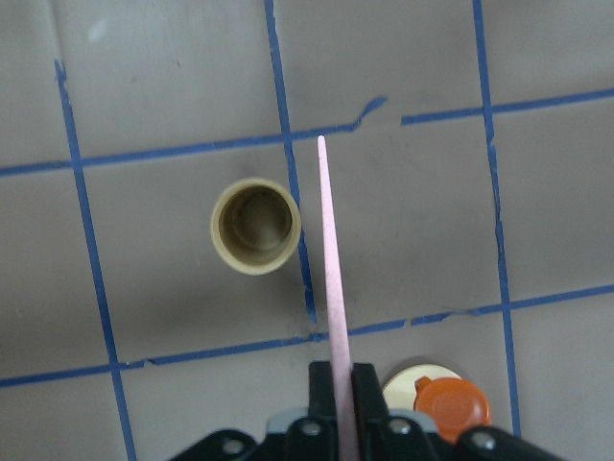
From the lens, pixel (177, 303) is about 52.3 cm away.
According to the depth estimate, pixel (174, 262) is 51.8 cm from the camera.
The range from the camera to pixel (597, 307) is 55.4 cm.
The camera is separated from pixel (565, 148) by 53.2 cm.
